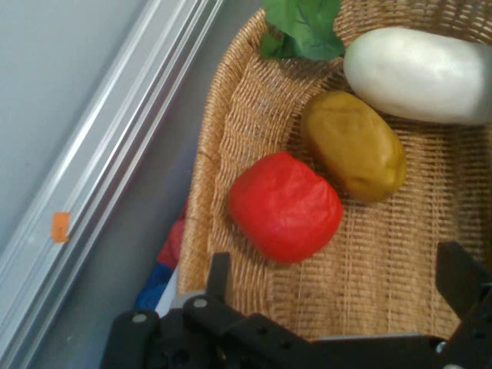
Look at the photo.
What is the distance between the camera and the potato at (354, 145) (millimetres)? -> About 307mm.
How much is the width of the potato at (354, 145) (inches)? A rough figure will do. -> About 2in.
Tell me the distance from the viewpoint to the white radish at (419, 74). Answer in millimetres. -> About 312mm.
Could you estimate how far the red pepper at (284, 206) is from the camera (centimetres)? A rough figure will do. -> About 30cm.
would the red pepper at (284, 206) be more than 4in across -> No.
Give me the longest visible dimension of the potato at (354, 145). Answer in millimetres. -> About 89mm.
